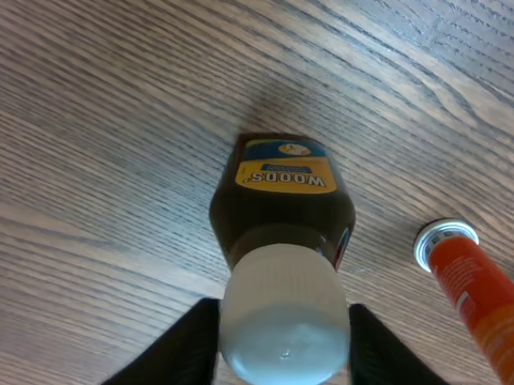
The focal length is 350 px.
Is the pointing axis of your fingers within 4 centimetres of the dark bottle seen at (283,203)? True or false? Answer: true
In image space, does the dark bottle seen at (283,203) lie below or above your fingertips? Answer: above
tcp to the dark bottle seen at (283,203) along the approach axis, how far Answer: about 1.0 inches
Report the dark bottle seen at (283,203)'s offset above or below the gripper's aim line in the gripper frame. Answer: up: 0.8 inches
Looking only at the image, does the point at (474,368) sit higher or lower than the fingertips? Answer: lower
